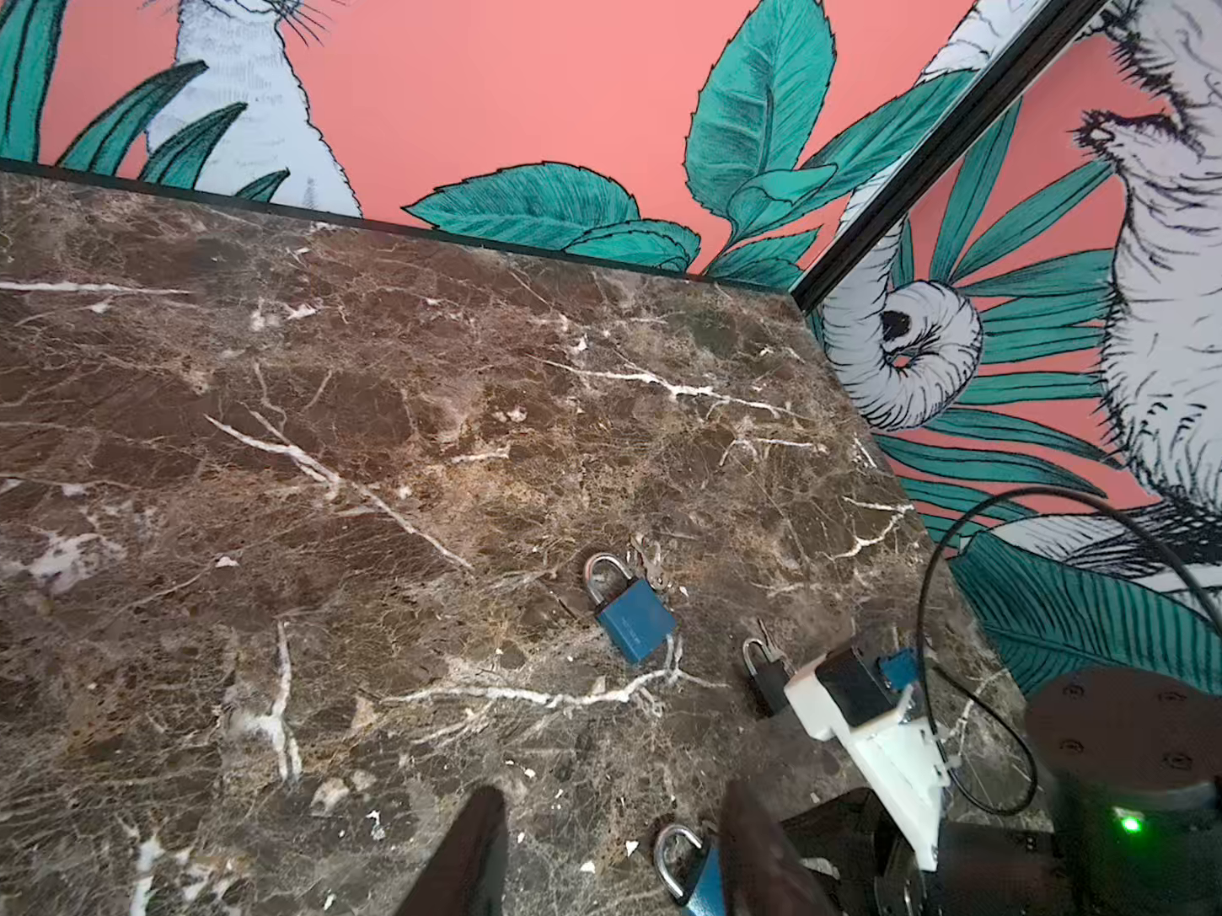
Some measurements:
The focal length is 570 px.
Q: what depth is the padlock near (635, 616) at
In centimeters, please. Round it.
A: 38 centimeters.
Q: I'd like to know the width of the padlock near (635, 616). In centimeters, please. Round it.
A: 4 centimeters.
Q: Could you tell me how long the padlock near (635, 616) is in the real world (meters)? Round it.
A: 0.07 meters.
